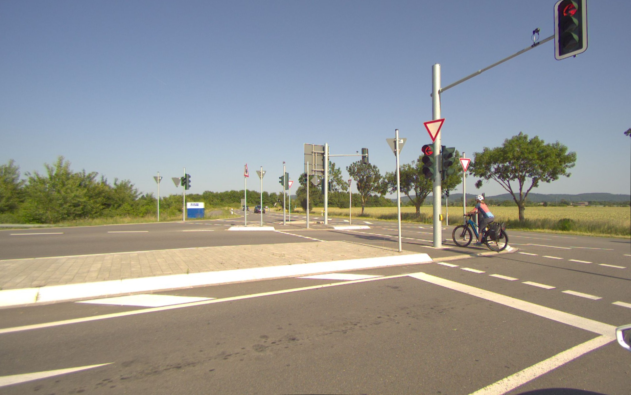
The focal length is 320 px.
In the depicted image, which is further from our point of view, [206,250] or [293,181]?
[293,181]

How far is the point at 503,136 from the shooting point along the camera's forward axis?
33.4 metres

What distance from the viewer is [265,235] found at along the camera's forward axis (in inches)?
526

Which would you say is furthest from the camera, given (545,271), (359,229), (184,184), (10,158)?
(10,158)

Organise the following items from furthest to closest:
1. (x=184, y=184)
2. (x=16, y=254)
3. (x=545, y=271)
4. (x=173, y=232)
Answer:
(x=184, y=184) → (x=173, y=232) → (x=16, y=254) → (x=545, y=271)

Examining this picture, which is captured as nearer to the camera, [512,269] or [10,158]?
[512,269]

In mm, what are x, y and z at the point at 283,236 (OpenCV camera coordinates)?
(-1420, 1443, 13479)

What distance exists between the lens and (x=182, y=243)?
10383mm

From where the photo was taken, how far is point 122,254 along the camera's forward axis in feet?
23.8

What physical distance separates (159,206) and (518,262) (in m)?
44.6

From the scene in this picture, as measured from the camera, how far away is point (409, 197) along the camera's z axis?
48.1 meters

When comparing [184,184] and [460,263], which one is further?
[184,184]

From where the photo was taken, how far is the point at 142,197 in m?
40.9

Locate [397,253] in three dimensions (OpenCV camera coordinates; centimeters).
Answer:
(201, 131, 818)

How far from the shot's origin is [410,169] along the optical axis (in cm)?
4679

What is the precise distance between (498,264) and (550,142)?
107 feet

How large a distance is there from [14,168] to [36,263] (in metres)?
34.0

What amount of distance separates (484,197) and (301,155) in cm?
1608

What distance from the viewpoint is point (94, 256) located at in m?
6.90

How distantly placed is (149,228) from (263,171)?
645 cm

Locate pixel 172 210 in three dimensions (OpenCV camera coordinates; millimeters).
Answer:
(-19386, 1312, 43006)

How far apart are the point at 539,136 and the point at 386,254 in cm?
3183

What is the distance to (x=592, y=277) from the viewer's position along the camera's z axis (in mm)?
6523
